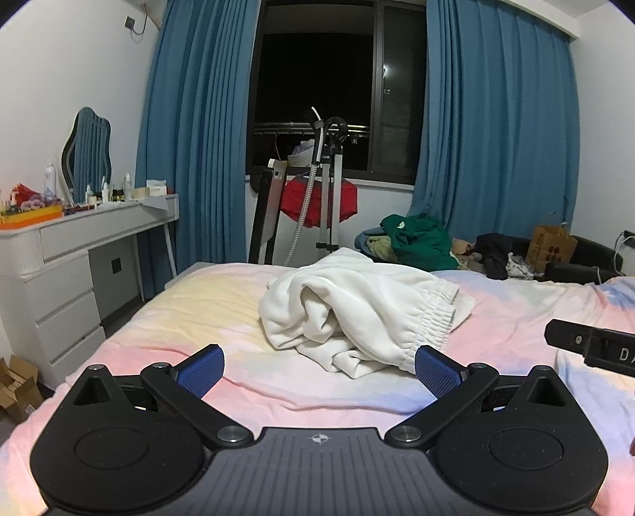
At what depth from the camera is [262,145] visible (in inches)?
81.83

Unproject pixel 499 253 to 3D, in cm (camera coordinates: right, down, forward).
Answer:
(93.8, -11.5, 130.0)

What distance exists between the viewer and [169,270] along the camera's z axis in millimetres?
1939

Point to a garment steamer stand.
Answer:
(330, 191)

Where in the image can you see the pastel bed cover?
[179,318]

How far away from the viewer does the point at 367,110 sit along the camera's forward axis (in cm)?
177.6

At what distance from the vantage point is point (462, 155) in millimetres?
1505

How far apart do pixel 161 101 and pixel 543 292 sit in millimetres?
2365

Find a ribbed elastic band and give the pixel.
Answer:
(434, 319)

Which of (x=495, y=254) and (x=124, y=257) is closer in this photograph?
(x=495, y=254)

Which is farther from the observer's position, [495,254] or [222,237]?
[222,237]

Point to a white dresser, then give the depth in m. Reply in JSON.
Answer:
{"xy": [79, 262], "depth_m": 0.994}

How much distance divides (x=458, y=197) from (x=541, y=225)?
0.613 metres

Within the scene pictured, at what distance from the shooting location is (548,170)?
1407 millimetres

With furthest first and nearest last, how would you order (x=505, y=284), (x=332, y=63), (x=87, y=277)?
(x=332, y=63) → (x=87, y=277) → (x=505, y=284)

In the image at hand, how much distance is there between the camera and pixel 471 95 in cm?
138.9

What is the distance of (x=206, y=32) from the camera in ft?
4.795

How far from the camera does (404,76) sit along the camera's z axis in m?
1.600

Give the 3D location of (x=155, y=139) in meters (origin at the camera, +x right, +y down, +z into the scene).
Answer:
(-1.145, -0.976, 1.721)

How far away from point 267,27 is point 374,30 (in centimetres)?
79.2

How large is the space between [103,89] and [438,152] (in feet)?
6.897
